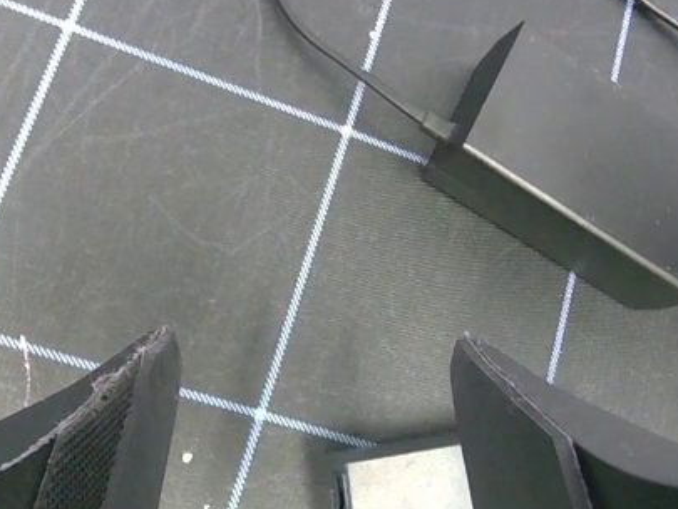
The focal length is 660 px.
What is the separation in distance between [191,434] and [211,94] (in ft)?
0.389

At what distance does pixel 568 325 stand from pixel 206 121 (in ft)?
0.518

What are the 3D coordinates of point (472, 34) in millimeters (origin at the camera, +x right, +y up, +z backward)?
(54, 89, -269)

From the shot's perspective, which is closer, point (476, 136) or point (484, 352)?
point (484, 352)

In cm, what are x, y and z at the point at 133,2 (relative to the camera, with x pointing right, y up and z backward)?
(-7.3, 9.0, -23.5)

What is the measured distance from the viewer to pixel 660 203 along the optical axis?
23.5 centimetres

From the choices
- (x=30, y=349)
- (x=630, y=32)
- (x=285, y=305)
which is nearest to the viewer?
(x=30, y=349)

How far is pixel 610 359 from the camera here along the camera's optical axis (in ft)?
0.854

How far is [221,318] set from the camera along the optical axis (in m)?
0.224

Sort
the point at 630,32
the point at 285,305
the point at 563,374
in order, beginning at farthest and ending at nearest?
the point at 630,32 → the point at 563,374 → the point at 285,305

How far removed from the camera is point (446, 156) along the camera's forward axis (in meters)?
0.232

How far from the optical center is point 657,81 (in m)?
0.290

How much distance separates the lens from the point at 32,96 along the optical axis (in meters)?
0.220

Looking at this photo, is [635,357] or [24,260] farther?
[635,357]

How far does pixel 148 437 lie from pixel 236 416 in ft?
0.320

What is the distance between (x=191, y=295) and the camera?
22.2cm

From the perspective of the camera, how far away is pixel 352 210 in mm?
243

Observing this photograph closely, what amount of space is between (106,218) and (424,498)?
5.44 inches

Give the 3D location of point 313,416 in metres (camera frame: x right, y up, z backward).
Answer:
(-0.009, -0.056, -0.226)

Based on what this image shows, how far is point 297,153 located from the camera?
241mm

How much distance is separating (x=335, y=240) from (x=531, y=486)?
0.151 meters

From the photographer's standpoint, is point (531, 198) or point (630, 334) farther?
point (630, 334)

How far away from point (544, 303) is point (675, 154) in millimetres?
71
